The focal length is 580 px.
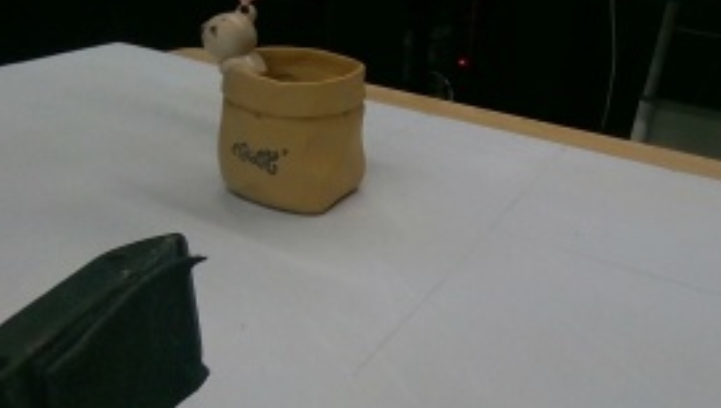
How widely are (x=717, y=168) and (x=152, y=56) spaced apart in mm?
550

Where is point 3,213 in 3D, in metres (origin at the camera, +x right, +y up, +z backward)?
(-0.192, -0.006, -0.337)

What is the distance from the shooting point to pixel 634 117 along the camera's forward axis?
1.597 metres

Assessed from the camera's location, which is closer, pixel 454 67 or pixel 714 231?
pixel 714 231

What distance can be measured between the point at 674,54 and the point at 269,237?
155.0 centimetres

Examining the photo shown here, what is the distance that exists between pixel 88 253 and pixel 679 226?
1.048 ft

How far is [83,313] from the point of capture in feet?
0.220

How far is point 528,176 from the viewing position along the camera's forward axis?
1.244ft

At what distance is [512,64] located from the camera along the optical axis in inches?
71.77

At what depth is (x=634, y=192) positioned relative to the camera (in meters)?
0.356

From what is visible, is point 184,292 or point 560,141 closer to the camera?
point 184,292

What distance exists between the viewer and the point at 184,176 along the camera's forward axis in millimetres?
379

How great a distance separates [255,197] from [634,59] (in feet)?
5.025

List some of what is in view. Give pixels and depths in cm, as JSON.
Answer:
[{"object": "small pale figurine", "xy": [229, 35], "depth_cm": 30.8}]

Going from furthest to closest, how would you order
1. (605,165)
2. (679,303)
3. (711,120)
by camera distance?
(711,120)
(605,165)
(679,303)

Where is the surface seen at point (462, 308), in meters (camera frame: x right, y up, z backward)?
(0.046, -0.047, -0.255)

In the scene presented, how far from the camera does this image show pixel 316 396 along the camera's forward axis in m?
0.210

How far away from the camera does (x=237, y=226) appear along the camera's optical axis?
12.66 inches
